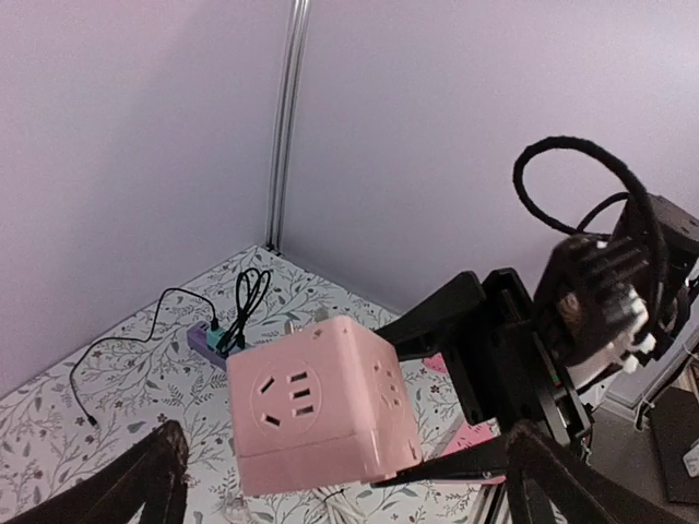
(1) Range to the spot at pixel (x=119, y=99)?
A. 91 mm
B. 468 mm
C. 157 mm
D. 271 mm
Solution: B. 468 mm
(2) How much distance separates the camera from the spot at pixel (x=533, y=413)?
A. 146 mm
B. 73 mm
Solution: A. 146 mm
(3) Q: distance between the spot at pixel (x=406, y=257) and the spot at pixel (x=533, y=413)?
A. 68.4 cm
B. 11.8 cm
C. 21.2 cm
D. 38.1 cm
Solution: A. 68.4 cm
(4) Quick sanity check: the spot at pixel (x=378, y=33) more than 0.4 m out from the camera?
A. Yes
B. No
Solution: A. Yes
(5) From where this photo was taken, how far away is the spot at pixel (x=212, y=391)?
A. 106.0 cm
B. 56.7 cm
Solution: B. 56.7 cm
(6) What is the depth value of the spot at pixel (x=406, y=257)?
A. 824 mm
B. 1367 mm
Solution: A. 824 mm
